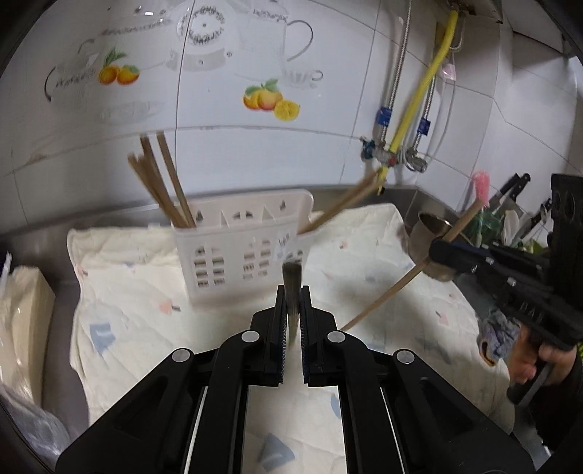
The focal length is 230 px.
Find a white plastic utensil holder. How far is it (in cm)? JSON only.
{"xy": [241, 248], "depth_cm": 26.0}
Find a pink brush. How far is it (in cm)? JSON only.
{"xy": [481, 185], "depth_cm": 44.0}
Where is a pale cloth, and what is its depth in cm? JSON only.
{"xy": [146, 292], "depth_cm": 28.4}
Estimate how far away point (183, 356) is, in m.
0.07
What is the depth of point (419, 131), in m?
0.44
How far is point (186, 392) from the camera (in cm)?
5.3
